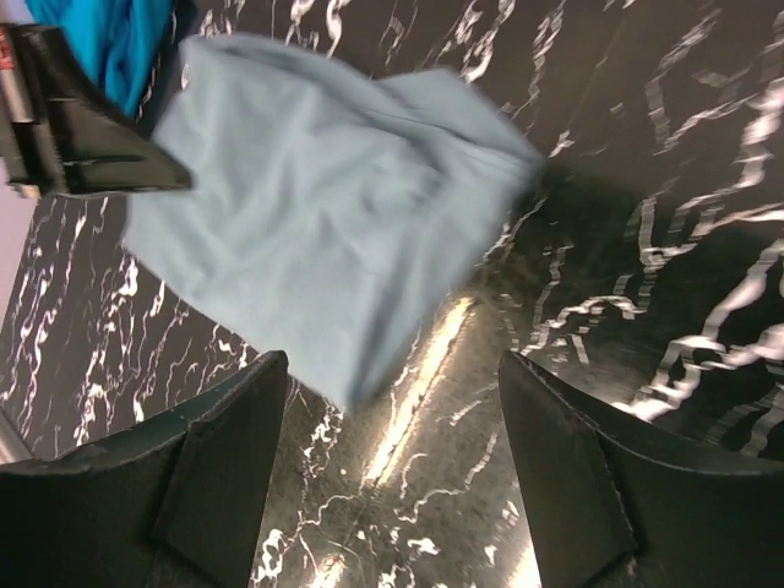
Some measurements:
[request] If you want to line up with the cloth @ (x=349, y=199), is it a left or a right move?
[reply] Left
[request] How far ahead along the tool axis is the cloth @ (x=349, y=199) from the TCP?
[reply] 0.178 m
